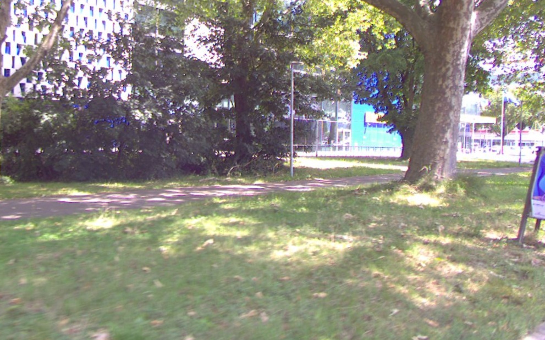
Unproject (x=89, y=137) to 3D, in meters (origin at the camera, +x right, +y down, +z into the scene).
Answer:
(-6.94, -1.19, 20.01)

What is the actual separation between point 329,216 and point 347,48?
2625cm

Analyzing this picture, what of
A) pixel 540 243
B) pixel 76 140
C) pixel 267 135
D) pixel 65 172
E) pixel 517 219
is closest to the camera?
pixel 540 243

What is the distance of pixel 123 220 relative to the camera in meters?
7.85

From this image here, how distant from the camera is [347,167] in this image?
2960 centimetres

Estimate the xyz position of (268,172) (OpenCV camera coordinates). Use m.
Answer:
(-0.21, 0.09, 22.68)

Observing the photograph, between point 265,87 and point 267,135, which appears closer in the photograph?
point 265,87

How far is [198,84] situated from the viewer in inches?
815

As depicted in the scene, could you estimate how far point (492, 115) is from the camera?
8425cm

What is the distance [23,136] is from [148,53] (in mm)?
5997

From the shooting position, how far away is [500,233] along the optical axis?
800 cm

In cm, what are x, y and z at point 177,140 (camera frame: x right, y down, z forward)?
(-378, -114, 2155)

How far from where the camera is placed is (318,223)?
7.80 m

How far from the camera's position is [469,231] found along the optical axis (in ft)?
25.6

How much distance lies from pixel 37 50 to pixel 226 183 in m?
8.22

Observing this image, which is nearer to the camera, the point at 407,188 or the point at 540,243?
the point at 540,243

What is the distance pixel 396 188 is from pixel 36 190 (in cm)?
981

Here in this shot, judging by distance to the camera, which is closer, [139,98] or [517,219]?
[517,219]

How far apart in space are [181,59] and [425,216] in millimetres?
15130

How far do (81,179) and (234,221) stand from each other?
14502 millimetres

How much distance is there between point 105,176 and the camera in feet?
68.9

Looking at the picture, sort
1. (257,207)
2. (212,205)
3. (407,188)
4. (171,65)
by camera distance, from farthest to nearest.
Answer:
(171,65) > (407,188) > (212,205) > (257,207)

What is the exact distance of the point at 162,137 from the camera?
20.3m
